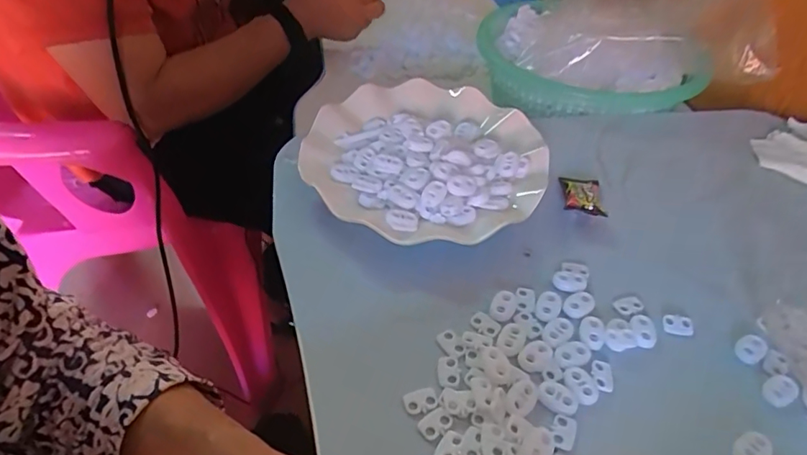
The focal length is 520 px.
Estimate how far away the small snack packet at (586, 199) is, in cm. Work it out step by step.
Opposite edges: (558, 178), (607, 216)
Physical size ~ 4.7 cm
Size in pixels = sqrt((607 - 558)**2 + (216 - 178)**2) = 62 px
Depth = focal length * physical size / size in pixels = 520 * 4.7 / 62 = 39.4 cm
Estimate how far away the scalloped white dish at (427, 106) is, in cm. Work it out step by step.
Opposite edges: (297, 161), (549, 161)
Physical size ~ 19.8 cm
Size in pixels = 549 - 297 = 252 px
Depth = focal length * physical size / size in pixels = 520 * 19.8 / 252 = 40.9 cm
